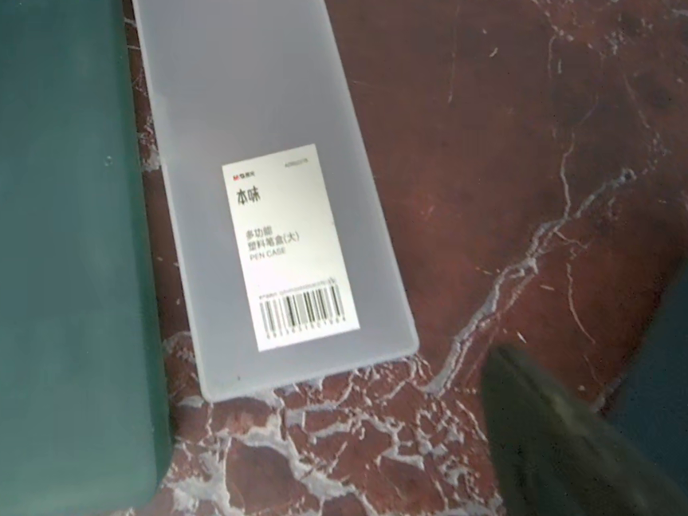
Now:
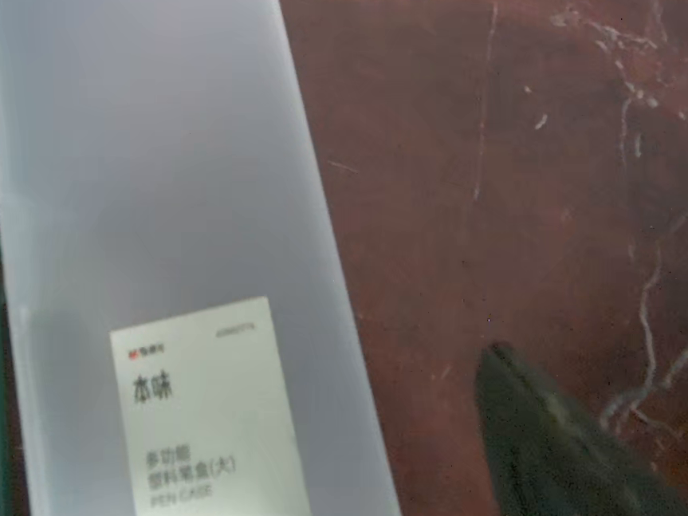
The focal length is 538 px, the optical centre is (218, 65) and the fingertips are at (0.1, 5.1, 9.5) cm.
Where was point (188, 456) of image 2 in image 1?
[271, 232]
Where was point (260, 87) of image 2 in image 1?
[307, 25]
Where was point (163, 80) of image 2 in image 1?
[247, 23]
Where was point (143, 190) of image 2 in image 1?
[238, 85]
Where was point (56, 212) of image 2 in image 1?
[184, 101]
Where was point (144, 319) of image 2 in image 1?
[242, 158]
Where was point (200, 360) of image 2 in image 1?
[275, 179]
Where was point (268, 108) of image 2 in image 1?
[312, 37]
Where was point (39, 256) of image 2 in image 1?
[175, 126]
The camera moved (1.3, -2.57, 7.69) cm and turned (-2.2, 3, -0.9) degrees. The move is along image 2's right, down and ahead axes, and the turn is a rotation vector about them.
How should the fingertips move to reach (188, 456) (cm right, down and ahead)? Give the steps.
In image 1: (271, 232)
Lens distortion: small
Corrected for the turn = (271, 232) rotated by (2.2, -3, 0.9) degrees = (240, 210)
Parallax in y = 210 - 456 = -246 px
Pixels from centre = 210 - 65 = 145 px
Depth = (focal length * move down - pixels from centre * move ahead) / parallax = (538 * (-2.57) - 145 * 7.69) / (-246) = (-1382.66 - 1115.05) / (-246) = -2497.71 / (-246) = 10.2 cm
Right of the camera: about -0.6 cm
Down from the camera: about 6.9 cm
From the fingertips = (right, down, depth) - fingertips = (-0.6, 6.9, 10.2) - (0.1, 5.1, 9.5) = (-0.7, 1.8, 0.7) cm
Between the fingers? no
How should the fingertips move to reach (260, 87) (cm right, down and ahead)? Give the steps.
In image 1: (307, 25)
Lens distortion: small
Corrected for the turn = (307, 25) rotated by (2.2, -3, 0.9) degrees = (279, 6)
Parallax in y = 6 - 87 = -81 px
Pixels from centre = 6 - 65 = -59 px
Depth = (focal length * move down - pixels from centre * move ahead) / parallax = (538 * (-2.57) - (-59) * 7.69) / (-81) = (-1382.66 - (-453.71)) / (-81) = -928.95 / (-81) = 11.5 cm
Right of the camera = (x - centre x) * depth / focal length = (260 - 218) * 11.5 / 538 = 0.9 cm
Down from the camera = (y - centre y) * depth / focal length = (87 - 65) * 11.5 / 538 = 0.5 cm
From the fingertips = (right, down, depth) - fingertips = (0.9, 0.5, 11.5) - (0.1, 5.1, 9.5) = (0.8, -4.6, 2.0) cm
Between the fingers? no
